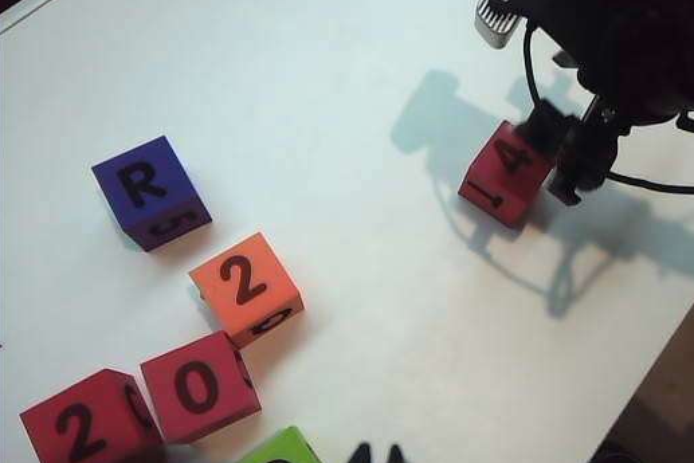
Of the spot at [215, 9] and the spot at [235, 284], the spot at [235, 284] is higher.
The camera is 0.446 metres above the table.
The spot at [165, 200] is 0.050 metres above the table.
